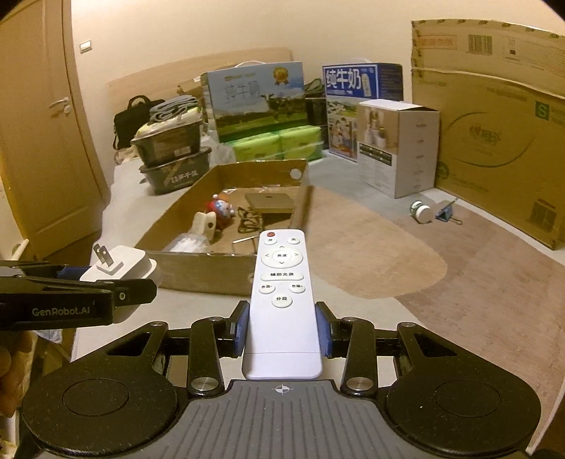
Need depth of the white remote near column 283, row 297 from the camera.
141 millimeters
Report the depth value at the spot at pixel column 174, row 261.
308 millimeters
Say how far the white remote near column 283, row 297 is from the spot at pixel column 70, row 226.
2034 millimeters
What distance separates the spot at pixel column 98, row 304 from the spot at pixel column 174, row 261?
196 millimeters
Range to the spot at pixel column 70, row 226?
1460 millimeters
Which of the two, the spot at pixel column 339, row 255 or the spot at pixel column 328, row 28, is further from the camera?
The spot at pixel column 328, row 28
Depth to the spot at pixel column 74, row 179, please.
1343 millimeters
